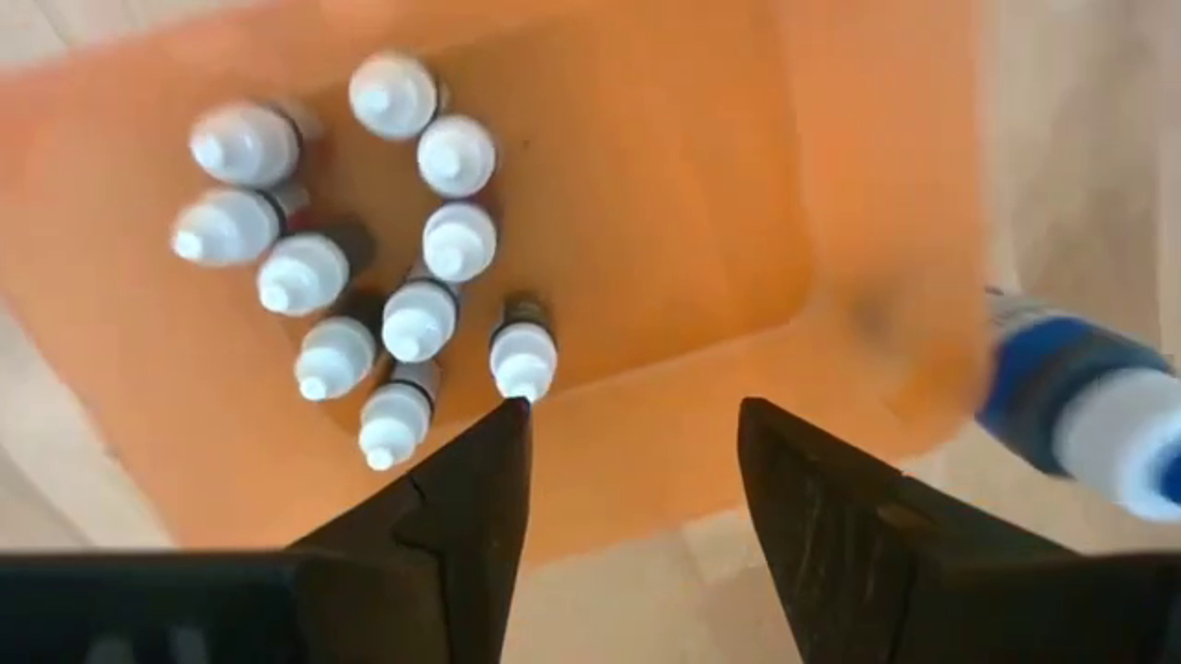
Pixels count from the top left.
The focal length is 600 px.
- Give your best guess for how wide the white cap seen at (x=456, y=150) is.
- 1.7 cm
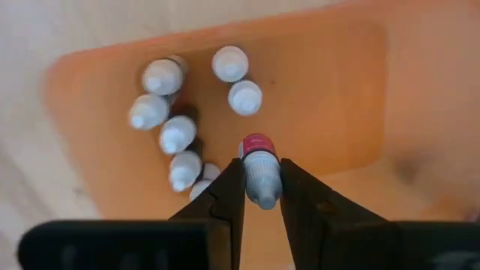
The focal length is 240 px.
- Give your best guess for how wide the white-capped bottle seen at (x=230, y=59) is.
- 1.8 cm
